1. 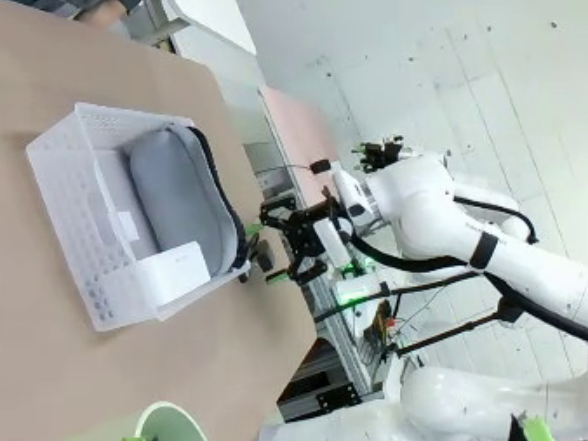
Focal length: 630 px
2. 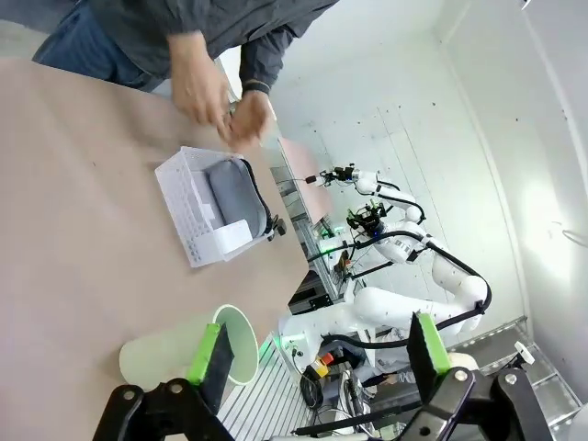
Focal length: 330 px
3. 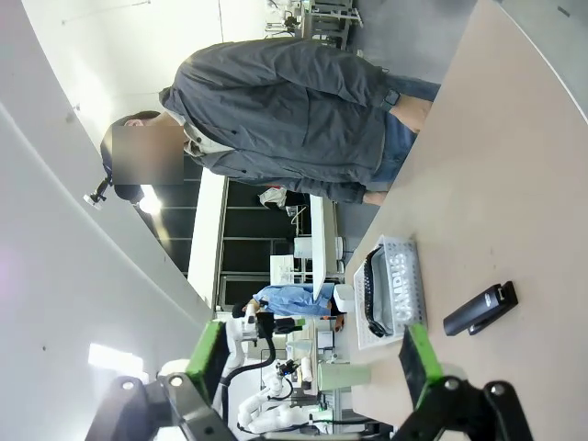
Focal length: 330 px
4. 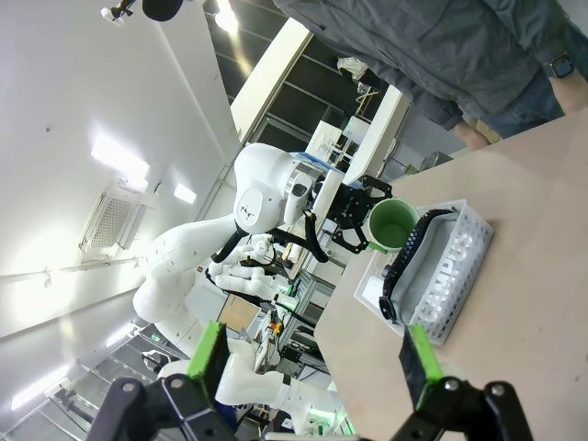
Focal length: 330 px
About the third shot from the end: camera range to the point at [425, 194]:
3.1 meters
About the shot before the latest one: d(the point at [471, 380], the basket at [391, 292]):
0.2 meters
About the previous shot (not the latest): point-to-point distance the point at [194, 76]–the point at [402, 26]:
2.3 meters
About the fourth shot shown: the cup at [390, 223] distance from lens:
0.6 meters
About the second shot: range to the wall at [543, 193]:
2.0 meters
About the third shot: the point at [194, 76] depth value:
0.7 meters
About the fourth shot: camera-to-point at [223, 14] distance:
3.5 meters
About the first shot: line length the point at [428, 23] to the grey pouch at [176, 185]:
2.8 meters
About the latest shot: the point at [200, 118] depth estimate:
3.5 meters
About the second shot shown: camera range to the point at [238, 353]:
0.4 meters
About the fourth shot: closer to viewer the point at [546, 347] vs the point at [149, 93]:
The point at [546, 347]
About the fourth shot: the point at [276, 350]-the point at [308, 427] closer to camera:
The point at [308, 427]
